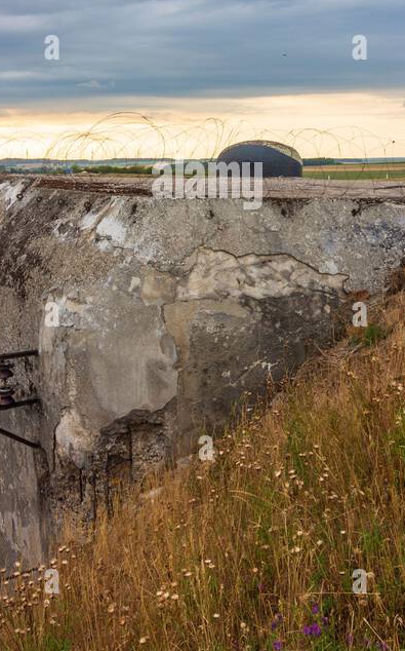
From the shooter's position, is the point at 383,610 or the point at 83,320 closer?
the point at 383,610

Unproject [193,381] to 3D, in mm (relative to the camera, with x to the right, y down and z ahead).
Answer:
(-69, 408, 5864)

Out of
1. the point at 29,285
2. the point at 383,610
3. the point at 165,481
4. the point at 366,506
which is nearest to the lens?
the point at 383,610

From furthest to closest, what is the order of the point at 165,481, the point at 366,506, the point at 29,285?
the point at 29,285, the point at 165,481, the point at 366,506

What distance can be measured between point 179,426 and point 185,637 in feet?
8.15

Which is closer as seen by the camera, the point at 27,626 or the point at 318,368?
the point at 27,626

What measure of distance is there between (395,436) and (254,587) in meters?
1.25

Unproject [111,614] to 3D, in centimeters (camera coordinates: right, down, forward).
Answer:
(-43, 134, 379)

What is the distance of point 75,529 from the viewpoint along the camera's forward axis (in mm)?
5826

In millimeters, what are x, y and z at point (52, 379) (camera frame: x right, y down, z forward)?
(-1168, 406, 6071)

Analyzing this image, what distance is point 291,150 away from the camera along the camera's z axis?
1378 cm

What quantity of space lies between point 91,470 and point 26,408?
4.11 ft

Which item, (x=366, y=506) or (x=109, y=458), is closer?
(x=366, y=506)

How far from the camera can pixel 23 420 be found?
6.97m

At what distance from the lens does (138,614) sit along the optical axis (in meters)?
3.73

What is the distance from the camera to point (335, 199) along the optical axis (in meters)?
6.66

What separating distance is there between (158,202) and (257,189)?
95 cm

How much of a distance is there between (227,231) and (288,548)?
9.75 ft

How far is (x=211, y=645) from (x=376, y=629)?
66 centimetres

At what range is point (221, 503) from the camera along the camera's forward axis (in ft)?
15.1

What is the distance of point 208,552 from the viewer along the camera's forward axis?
4031mm

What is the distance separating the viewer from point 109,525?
506 centimetres

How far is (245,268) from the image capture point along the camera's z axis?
6.03 m
